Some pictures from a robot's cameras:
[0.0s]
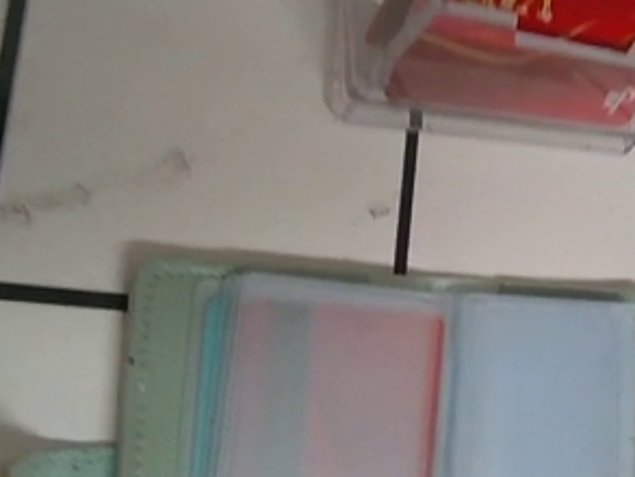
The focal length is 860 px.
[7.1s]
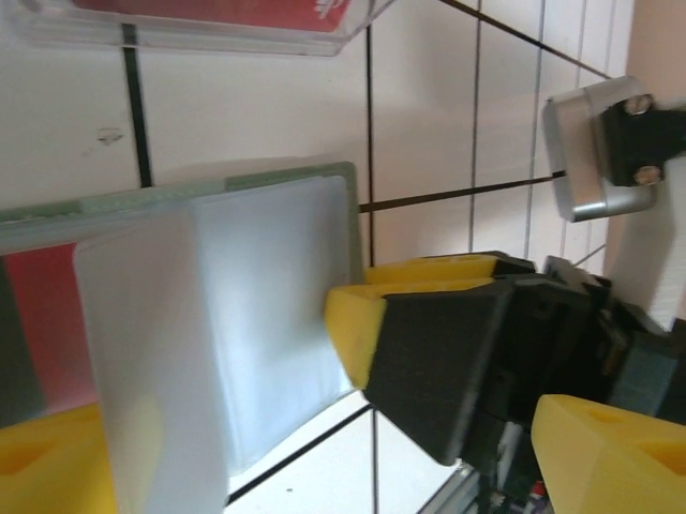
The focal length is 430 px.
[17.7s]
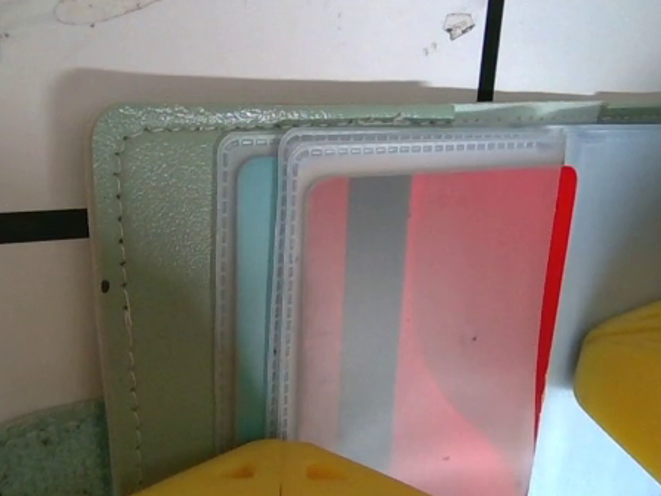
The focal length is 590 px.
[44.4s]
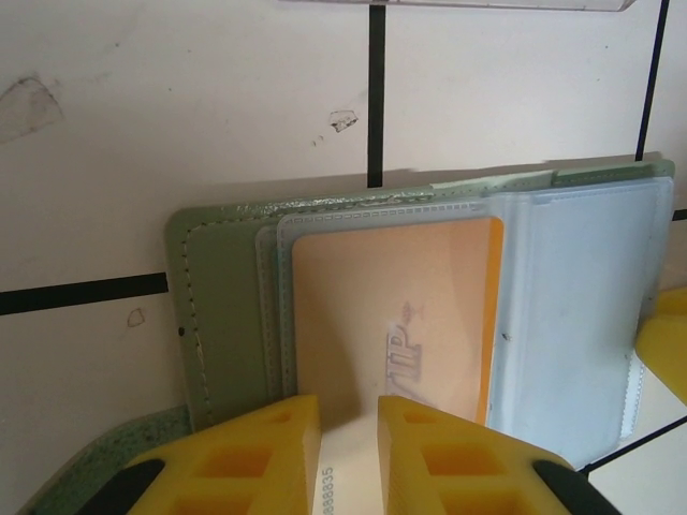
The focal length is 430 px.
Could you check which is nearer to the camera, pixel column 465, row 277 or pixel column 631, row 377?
Pixel column 465, row 277.
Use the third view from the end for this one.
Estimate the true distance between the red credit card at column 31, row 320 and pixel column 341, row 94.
13.0 centimeters.
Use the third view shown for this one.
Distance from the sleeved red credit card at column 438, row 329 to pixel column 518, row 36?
5.5 centimeters.
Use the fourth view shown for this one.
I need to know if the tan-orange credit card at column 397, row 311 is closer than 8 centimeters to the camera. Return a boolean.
False
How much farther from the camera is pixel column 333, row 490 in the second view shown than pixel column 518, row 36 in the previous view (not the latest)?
9.3 centimeters.
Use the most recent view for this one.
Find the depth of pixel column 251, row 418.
7.9 centimeters.
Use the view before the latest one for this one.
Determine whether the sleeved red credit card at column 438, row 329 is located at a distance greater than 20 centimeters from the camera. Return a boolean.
False
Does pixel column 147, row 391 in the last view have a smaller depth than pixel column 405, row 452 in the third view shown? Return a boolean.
True
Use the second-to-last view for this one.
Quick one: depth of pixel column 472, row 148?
9.7 centimeters.
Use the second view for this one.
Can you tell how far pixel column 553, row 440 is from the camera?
8.4 centimeters.
